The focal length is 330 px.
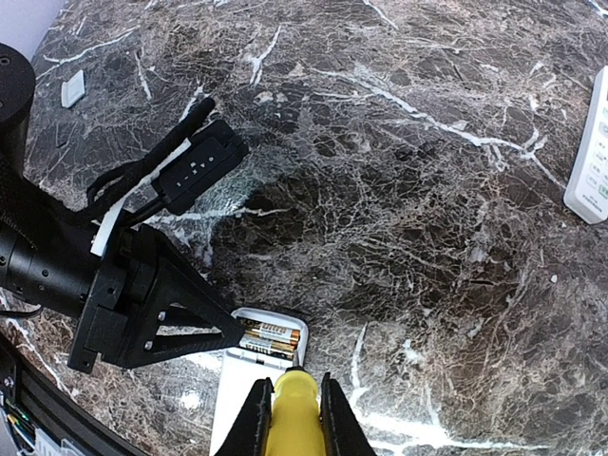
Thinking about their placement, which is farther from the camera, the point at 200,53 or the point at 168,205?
the point at 200,53

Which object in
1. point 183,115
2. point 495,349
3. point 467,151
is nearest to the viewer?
point 495,349

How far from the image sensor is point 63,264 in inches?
5.21

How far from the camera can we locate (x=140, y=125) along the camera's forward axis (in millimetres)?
279

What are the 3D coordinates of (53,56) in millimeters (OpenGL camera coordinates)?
(-377, 269, -362)

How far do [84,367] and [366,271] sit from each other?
178 mm

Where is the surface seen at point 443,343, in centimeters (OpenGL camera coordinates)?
(9.8, -7.6, -19.2)

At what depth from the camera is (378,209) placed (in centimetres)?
21.7

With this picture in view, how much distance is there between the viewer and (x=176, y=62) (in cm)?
28.5

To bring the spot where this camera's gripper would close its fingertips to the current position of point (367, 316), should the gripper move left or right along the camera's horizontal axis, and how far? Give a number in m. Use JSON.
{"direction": "right", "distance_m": 0.047}

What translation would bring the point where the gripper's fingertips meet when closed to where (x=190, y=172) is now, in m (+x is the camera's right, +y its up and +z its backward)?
(-0.053, 0.080, -0.062)

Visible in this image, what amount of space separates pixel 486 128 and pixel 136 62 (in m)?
0.352

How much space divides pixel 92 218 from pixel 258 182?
13.8 cm

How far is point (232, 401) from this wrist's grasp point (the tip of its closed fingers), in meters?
0.133

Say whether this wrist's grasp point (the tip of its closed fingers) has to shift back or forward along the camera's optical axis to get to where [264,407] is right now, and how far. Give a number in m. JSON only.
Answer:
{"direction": "back", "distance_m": 0.020}

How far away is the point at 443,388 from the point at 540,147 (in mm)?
191

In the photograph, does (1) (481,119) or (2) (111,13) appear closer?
(1) (481,119)

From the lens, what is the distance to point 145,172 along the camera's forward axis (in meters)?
0.115

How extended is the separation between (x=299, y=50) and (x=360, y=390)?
272 millimetres

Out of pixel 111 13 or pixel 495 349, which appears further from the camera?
pixel 111 13

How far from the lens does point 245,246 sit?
23.4 centimetres

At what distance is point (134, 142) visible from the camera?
277mm

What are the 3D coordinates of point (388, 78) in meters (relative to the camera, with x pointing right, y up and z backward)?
(0.073, 0.118, -0.231)

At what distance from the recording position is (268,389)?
0.081 metres

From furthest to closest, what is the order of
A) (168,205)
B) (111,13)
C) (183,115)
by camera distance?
(111,13) > (183,115) > (168,205)

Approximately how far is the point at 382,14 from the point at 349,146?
140mm

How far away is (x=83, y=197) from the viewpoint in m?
0.284
